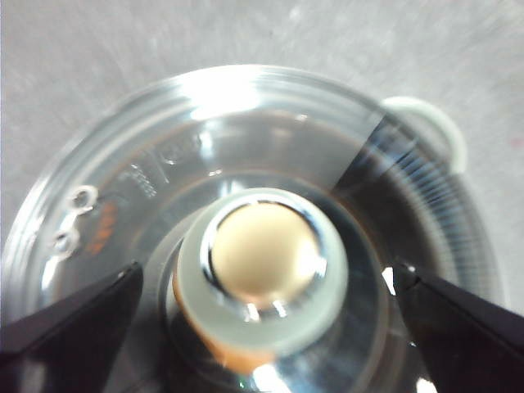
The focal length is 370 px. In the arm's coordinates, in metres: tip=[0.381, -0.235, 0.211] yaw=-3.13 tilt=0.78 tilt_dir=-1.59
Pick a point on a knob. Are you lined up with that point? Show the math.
Knob: pixel (262, 262)
Where the gripper would land if lowered vertically: (267, 272)
Gap right in the picture ≈ -0.002 m
Gap up in the picture ≈ 0.003 m
Picture right, in the arm's axes = (cos(yaw), sin(yaw)) = (cos(-3.13), sin(-3.13)) = (-1.000, -0.012)
Picture up, in the arm's axes = (-sin(yaw), cos(yaw)) = (0.012, -1.000)
Move = gap right * picture right + gap up * picture up = -0.002 * (-1.000, -0.012) + 0.003 * (0.012, -1.000) = (0.002, -0.003) m
Target = tip + move = (0.381, -0.235) + (0.002, -0.003) = (0.383, -0.238) m
Distance to move = sqrt(0.002^2 + (-0.003)^2) = 0.004 m
Lined up (within 0.02 m)? 0.004 < 0.02, so yes
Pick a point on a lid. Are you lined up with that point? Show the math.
Lid: pixel (246, 123)
Where the gripper would land if lowered vertically: (267, 272)
Gap right in the picture ≈ -0.012 m
Gap up in the picture ≈ 0.106 m
Picture right, in the arm's axes = (cos(yaw), sin(yaw)) = (cos(-3.13), sin(-3.13)) = (-1.000, -0.012)
Picture up, in the arm's axes = (-sin(yaw), cos(yaw)) = (0.012, -1.000)
Move = gap right * picture right + gap up * picture up = -0.012 * (-1.000, -0.012) + 0.106 * (0.012, -1.000) = (0.013, -0.106) m
Target = tip + move = (0.381, -0.235) + (0.013, -0.106) = (0.394, -0.341) m
Distance to move = sqrt(0.013^2 + (-0.106)^2) = 0.107 m
Lined up (within 0.02 m)? 0.107 >= 0.02, so no
